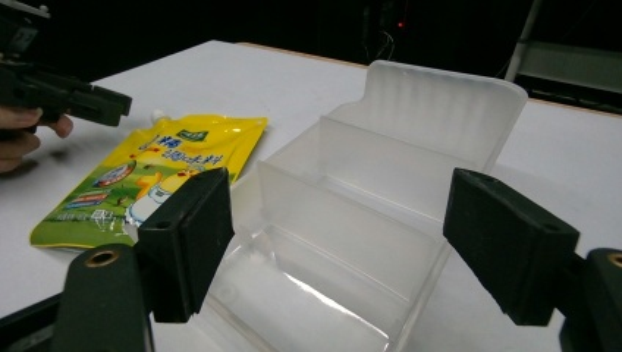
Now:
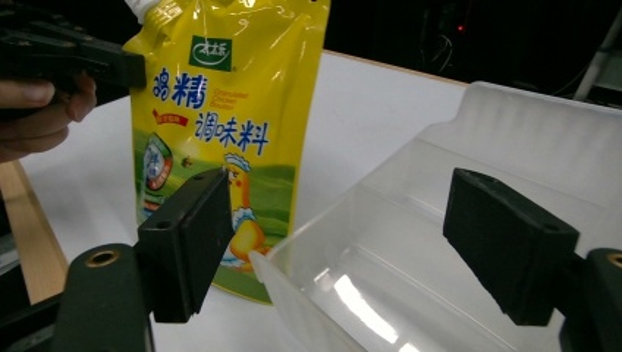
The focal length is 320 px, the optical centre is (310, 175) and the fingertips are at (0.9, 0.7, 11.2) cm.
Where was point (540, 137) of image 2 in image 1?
[434, 108]
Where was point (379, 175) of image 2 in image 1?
[287, 154]
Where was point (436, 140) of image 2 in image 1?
[347, 118]
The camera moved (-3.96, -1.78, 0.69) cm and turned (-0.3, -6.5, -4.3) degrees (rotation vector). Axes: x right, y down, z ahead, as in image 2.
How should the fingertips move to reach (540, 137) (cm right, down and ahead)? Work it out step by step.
In image 1: (434, 108)
Lens distortion: small
Without the rotation = (434, 108) rotated by (0.3, 6.5, 4.3) degrees = (483, 114)
Disparity in x = 483 − 540 = -57 px
Pixels from centre = 483 − 310 = 173 px
Depth = (focal length × move right − pixels from centre × move ahead) ÷ disparity = (320 × (-3.96) − 173 × 0.69) ÷ (-57) = (-1267.2 − 119.37) ÷ (-57) = -1386.57 ÷ (-57) = 24.3 cm
Right of the camera ≈ 17.6 cm
Down from the camera ≈ -3.0 cm
Offset = (right, down, depth) − fingertips = (17.6, -3.0, 24.3) − (0.9, 0.7, 11.2) = (16.7, -3.7, 13.1) cm
Between the fingers? no
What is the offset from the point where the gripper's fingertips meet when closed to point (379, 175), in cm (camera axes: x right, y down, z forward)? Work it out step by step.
In image 1: (287, 154)
Lens distortion: small
Without the rotation = (287, 154) rotated by (0.3, 6.5, 4.3) degrees = (325, 152)
Disparity in x = 325 − 379 = -54 px
Pixels from centre = 325 − 310 = 15 px
Depth = (focal length × move right − pixels from centre × move ahead) ÷ disparity = (320 × (-3.96) − 15 × 0.69) ÷ (-54) = (-1267.2 − 10.35) ÷ (-54) = -1277.55 ÷ (-54) = 23.7 cm
Right of the camera = (x − centre x) × depth ÷ focal length = (379 − 310) × 23.7 ÷ 320 = 5.1 cm
Down from the camera = (y − centre y) × depth ÷ focal length = (175 − 175) × 23.7 ÷ 320 = 0.0 cm
Offset = (right, down, depth) − fingertips = (5.1, 0.0, 23.7) − (0.9, 0.7, 11.2) = (4.2, -0.7, 12.5) cm
Between the fingers? no
